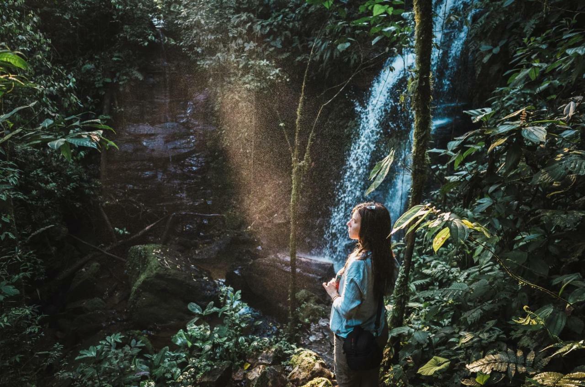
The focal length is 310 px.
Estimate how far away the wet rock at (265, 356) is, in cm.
379.7
